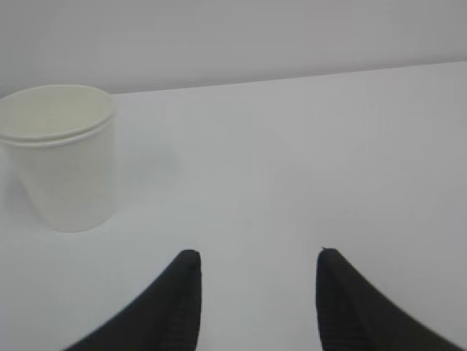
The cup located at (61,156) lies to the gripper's left.
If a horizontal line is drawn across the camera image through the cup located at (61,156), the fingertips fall below it.
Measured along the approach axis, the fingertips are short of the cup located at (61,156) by 0.121m.
